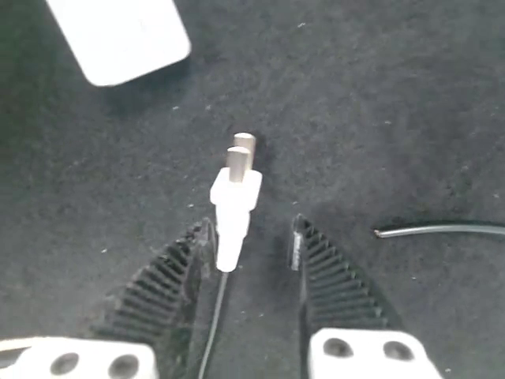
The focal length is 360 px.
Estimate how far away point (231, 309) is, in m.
0.153
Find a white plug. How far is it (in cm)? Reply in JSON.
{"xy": [235, 198], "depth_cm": 11.4}
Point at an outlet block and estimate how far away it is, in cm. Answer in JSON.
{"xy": [117, 35], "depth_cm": 11.3}
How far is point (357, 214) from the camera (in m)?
0.143
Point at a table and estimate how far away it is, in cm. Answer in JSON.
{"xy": [394, 95], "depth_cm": 12.9}
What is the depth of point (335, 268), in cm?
10.2
